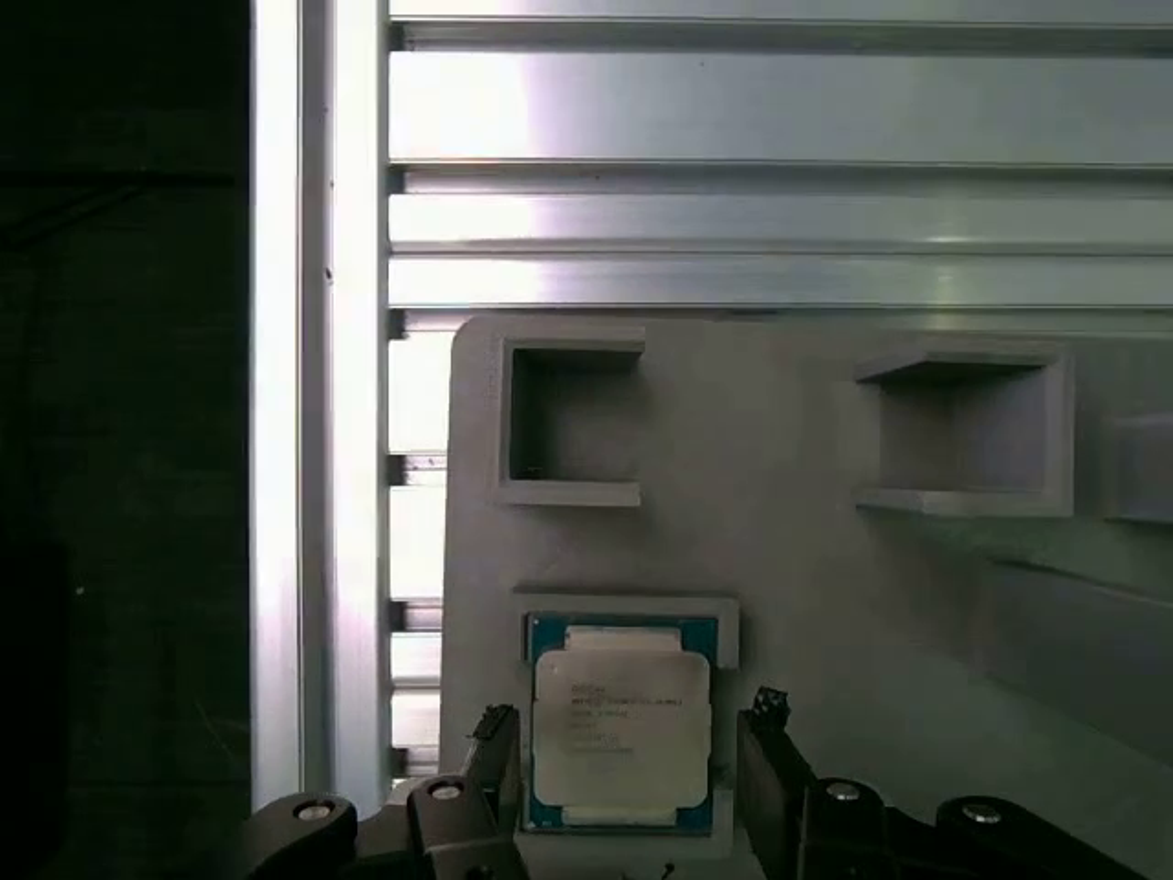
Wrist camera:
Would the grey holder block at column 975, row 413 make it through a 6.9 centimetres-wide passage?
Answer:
yep
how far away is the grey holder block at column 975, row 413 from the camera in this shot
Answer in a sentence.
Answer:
Its depth is about 18.3 centimetres.
